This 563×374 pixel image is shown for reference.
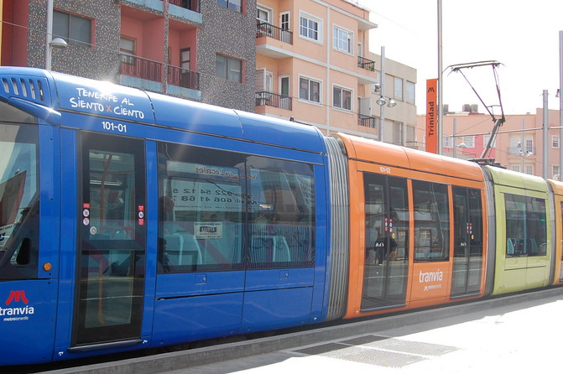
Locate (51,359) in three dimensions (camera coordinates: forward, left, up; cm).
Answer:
(684, 234, -176)

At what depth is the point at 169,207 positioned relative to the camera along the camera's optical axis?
8.01 m

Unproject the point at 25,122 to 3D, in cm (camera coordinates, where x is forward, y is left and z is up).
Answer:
(682, 259, 66)

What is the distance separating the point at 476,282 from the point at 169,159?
30.8 feet

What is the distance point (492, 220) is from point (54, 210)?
453 inches

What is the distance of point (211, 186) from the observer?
8626 mm

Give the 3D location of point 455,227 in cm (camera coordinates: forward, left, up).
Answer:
(1420, -352, -83)

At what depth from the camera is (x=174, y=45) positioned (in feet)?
92.6

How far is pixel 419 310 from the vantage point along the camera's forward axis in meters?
13.8

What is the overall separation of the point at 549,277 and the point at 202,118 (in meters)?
14.2

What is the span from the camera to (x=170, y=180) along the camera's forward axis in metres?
8.03

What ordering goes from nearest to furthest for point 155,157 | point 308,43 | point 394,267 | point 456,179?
point 155,157, point 394,267, point 456,179, point 308,43

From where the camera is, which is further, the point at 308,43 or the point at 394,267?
the point at 308,43

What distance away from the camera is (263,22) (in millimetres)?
33023

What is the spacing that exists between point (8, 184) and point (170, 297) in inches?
89.9

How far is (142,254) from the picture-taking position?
7.59 m

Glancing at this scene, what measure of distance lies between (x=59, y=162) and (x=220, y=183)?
237cm

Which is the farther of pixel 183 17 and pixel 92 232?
pixel 183 17

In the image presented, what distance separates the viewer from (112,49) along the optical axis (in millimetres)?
23967

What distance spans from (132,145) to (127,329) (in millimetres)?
2044

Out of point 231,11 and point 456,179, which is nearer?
point 456,179

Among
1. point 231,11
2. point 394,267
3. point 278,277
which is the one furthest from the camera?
point 231,11

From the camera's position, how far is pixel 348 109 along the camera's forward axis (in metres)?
38.1
